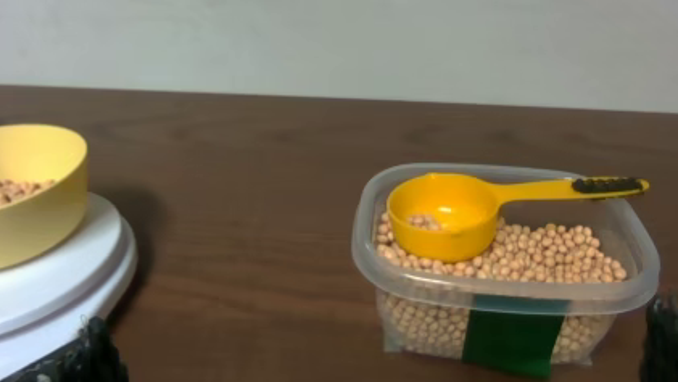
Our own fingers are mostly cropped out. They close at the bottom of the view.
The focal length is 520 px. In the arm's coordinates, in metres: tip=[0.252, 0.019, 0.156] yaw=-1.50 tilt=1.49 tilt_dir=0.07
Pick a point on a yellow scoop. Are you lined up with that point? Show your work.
Yellow scoop: pixel (461, 200)
Spot straight below the gripper: below the picture
Offset right in the picture ≈ 0.057 m
Offset up in the picture ≈ 0.212 m
Picture right, in the arm's axes = (cos(yaw), sin(yaw)) = (cos(-1.50), sin(-1.50)) = (0.071, -0.997)
Picture up, in the arm's axes = (-sin(yaw), cos(yaw)) = (0.997, 0.071)
Move = offset right * picture right + offset up * picture up = 0.057 * (0.071, -0.997) + 0.212 * (0.997, 0.071) = (0.215, -0.042) m
New position = tip + move = (0.252, 0.019) + (0.215, -0.042) = (0.467, -0.023) m
Distance to move = sqrt(0.215^2 + (-0.042)^2) = 0.219 m
Lined up (within 0.02 m)? 0.219 >= 0.02, so no
